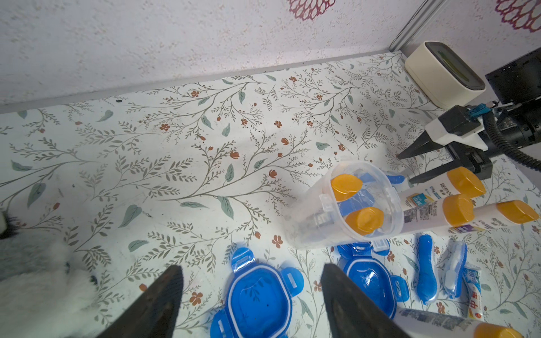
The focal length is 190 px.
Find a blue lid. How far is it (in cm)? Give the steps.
Location: (254, 315)
Edges: (228, 292), (291, 312)
Span in pixels = sqrt((291 - 228)^2 + (312 - 292)^2) = 66 px
Real span: about 8.3 cm
Depth = focal length * real span / span in pixels = 190 * 8.3 / 66 = 23.9 cm
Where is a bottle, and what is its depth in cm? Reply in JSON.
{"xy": [459, 181], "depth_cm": 27.3}
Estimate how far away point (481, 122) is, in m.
0.253
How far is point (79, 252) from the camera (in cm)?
22.5
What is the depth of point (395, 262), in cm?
31.1
